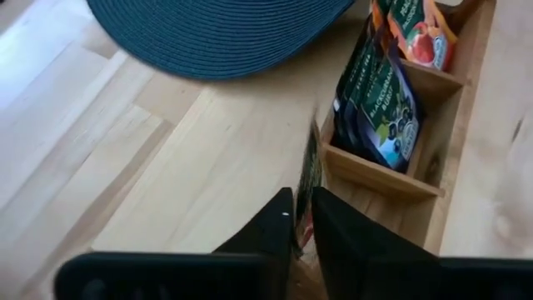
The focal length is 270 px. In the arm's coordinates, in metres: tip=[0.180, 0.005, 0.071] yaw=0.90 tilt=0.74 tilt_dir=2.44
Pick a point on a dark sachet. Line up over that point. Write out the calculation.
Dark sachet: pixel (382, 103)
Going straight down, the gripper lands at: (280, 227)
Gap right in the picture ≈ 0.060 m
Gap up in the picture ≈ 0.066 m
Picture right, in the arm's axes = (cos(yaw), sin(yaw)) = (cos(0.90), sin(0.90)) = (0.622, 0.783)
Picture up, in the arm's axes = (-sin(yaw), cos(yaw)) = (-0.783, 0.622)
Move = gap right * picture right + gap up * picture up = 0.060 * (0.622, 0.783) + 0.066 * (-0.783, 0.622) = (-0.014, 0.088) m
New position = tip + move = (0.180, 0.005) + (-0.014, 0.088) = (0.166, 0.093) m
Length of the move = sqrt((-0.014)^2 + 0.088^2) = 0.089 m
Lined up already (within 0.02 m)? 0.089 >= 0.02, so no
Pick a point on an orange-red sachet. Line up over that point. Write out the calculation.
Orange-red sachet: pixel (420, 29)
Going straight down, the gripper lands at: (280, 227)
Gap right in the picture ≈ 0.099 m
Gap up in the picture ≈ 0.130 m
Picture right, in the arm's axes = (cos(yaw), sin(yaw)) = (cos(0.90), sin(0.90)) = (0.622, 0.783)
Picture up, in the arm's axes = (-sin(yaw), cos(yaw)) = (-0.783, 0.622)
Move = gap right * picture right + gap up * picture up = 0.099 * (0.622, 0.783) + 0.130 * (-0.783, 0.622) = (-0.040, 0.158) m
New position = tip + move = (0.180, 0.005) + (-0.040, 0.158) = (0.140, 0.163) m
Length of the move = sqrt((-0.040)^2 + 0.158^2) = 0.163 m
Lined up already (within 0.02 m)? 0.163 >= 0.02, so no
